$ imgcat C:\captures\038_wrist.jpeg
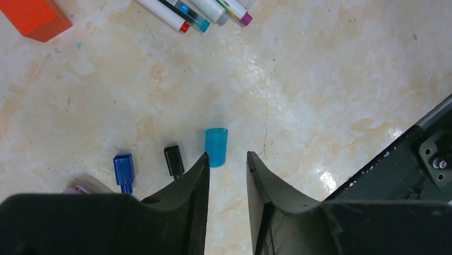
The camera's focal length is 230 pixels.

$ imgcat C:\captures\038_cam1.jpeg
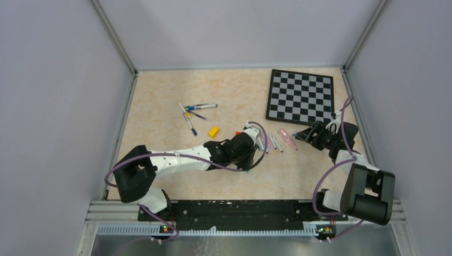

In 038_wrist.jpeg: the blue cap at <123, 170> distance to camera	18.9 cm.
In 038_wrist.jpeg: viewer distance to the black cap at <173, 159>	19.7 cm.
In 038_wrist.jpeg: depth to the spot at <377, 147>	25.4 cm.
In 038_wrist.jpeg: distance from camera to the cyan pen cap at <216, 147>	20.2 cm.
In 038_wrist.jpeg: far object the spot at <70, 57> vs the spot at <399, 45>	The spot at <399, 45>.
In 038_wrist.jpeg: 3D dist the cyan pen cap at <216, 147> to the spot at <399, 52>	21.5 cm.
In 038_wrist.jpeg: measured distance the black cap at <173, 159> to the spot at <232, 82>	8.5 cm.
